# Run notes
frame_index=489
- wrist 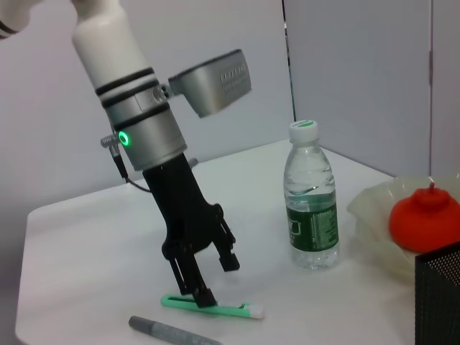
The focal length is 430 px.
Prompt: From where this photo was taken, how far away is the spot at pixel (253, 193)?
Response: 30 inches

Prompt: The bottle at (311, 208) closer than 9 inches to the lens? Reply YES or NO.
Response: NO

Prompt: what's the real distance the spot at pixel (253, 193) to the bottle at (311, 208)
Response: 11 inches

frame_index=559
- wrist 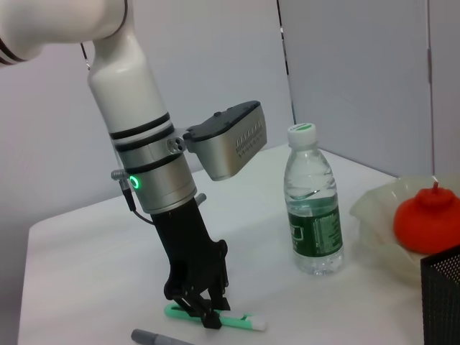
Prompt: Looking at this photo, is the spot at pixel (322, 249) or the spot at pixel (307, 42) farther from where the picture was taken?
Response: the spot at pixel (307, 42)

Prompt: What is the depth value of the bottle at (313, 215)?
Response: 19 inches

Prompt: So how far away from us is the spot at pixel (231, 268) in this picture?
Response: 22 inches

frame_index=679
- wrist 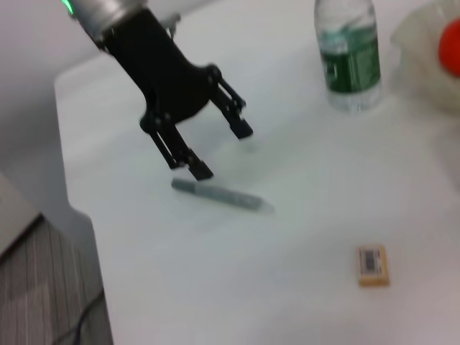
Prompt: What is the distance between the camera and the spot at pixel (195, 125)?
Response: 22 inches

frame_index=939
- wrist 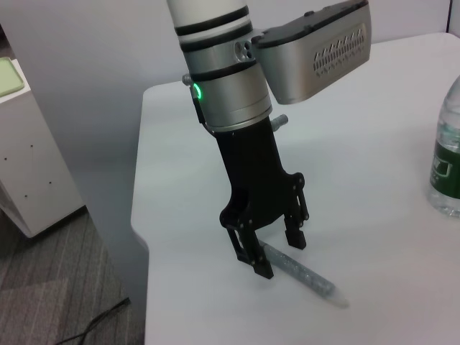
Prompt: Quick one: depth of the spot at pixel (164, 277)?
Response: 17 inches

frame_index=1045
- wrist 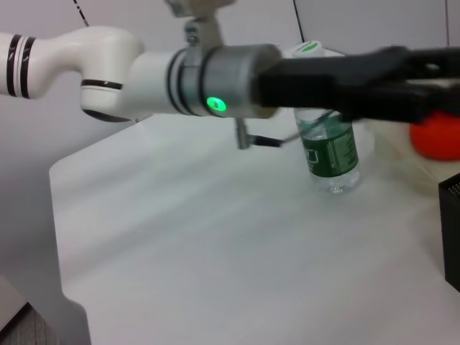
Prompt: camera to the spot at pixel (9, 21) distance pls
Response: 29 inches

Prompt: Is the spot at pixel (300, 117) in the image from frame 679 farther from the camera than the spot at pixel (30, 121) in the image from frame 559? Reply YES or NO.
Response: NO

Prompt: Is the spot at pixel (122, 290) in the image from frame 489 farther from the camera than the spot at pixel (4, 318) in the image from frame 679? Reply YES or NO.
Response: NO

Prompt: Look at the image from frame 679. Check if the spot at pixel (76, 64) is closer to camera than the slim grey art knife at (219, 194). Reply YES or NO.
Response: NO

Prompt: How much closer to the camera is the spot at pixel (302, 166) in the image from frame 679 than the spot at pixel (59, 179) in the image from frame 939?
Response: 48 inches

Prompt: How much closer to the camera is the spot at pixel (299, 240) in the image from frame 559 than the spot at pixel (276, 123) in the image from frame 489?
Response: 20 inches

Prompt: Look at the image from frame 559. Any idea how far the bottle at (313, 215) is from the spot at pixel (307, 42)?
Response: 19 inches

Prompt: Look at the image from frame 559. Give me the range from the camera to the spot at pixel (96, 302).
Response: 22 inches

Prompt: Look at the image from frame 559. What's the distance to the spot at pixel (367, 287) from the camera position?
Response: 19 inches

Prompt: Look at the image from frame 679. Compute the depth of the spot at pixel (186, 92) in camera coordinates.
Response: 15 inches

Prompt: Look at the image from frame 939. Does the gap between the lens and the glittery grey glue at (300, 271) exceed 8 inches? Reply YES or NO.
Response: YES

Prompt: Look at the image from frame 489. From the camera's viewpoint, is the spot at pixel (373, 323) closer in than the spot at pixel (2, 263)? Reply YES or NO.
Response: YES

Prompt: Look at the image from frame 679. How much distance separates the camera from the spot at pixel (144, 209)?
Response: 19 inches

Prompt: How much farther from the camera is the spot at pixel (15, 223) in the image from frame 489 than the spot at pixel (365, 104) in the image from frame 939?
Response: 8 inches

